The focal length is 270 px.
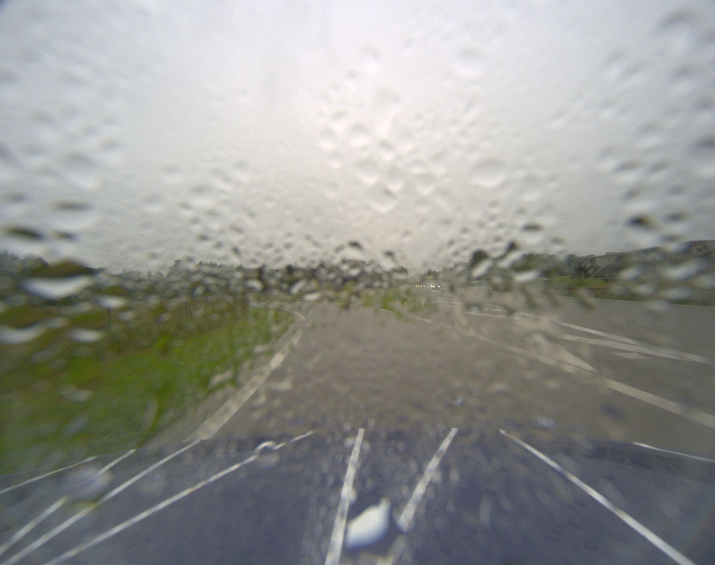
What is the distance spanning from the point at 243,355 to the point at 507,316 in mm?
10873

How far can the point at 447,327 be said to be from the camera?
10044mm

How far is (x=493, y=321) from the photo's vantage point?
10821 mm

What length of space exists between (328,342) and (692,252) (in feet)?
95.6

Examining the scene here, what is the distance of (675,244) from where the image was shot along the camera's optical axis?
2199 cm

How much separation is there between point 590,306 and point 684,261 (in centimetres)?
1526

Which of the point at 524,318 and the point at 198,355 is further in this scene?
the point at 524,318

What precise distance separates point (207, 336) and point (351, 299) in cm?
2294

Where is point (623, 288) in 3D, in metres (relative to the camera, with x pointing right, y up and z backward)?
(17.44, -0.44, -17.71)

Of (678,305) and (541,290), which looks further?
(541,290)

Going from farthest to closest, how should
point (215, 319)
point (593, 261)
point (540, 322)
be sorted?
point (593, 261) → point (215, 319) → point (540, 322)

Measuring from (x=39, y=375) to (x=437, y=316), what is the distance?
12924 mm

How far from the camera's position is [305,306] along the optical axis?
2811cm

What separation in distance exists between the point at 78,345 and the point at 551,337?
12528mm

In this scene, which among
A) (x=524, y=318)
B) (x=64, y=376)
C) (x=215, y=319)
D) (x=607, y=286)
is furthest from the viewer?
(x=607, y=286)

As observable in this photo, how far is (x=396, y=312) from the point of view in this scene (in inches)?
642

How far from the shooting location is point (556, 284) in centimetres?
2646

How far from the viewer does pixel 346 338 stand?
900cm

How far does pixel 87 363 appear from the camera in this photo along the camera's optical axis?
6.47 meters

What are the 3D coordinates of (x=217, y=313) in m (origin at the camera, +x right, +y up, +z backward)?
(-6.79, -1.53, -13.45)

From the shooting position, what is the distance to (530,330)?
8.64 meters

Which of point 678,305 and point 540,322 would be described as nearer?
point 540,322

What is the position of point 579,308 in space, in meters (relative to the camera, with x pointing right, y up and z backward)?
(11.35, -1.35, -13.81)
